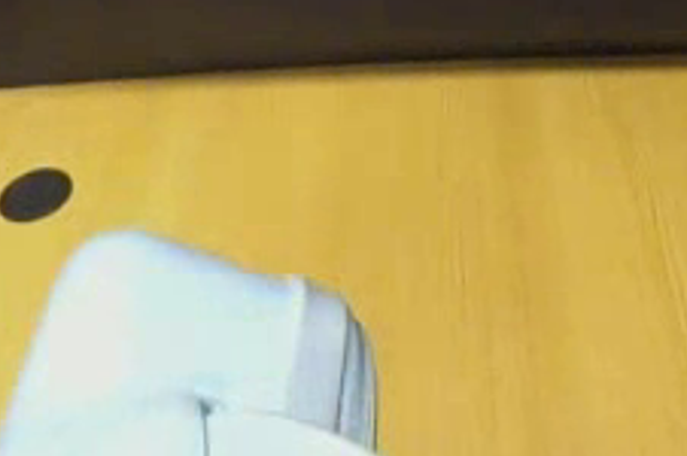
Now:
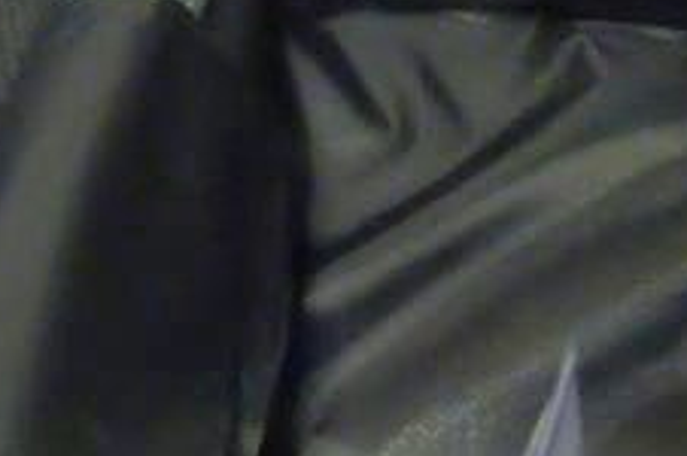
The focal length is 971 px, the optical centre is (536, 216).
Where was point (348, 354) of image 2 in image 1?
out of view
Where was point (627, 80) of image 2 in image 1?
out of view
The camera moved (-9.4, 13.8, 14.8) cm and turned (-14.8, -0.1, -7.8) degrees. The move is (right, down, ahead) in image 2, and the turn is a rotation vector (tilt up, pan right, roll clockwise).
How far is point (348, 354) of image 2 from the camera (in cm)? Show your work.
Same point in image 1: out of view, so can't triangulate
Estimated depth ≈ 19.7 cm
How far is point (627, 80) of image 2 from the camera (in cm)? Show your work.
Same point in image 1: out of view, so can't triangulate
Estimated depth ≈ 24.0 cm
